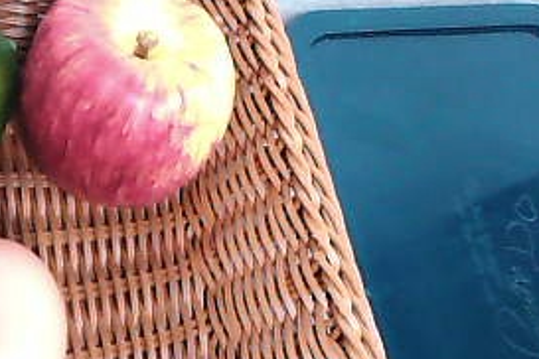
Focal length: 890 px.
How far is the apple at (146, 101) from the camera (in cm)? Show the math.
Real size ≈ 6.7 cm
Opposite edges: (28, 54), (222, 132)
Size in pixels = √((222 − 28)² + (132 − 54)²) = 209 px
Depth = focal length × real size / size in pixels = 890 × 6.7 / 209 = 28.5 cm
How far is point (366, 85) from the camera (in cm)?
40.7
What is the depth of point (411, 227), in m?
0.384
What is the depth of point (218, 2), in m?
0.340
